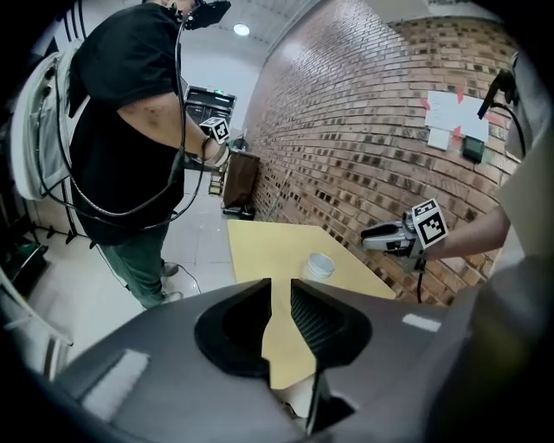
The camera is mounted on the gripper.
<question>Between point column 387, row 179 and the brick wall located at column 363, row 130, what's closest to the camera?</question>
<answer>Point column 387, row 179.</answer>
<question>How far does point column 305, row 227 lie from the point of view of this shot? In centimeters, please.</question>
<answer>Depth: 79.4 cm.</answer>
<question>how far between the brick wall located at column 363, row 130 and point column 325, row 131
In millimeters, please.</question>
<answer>Around 335 mm, point to point.</answer>
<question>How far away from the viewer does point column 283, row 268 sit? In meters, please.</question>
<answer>Roughly 0.419 m.</answer>
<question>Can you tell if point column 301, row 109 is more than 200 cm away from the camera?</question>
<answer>No</answer>
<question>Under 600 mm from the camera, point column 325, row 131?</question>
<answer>No</answer>
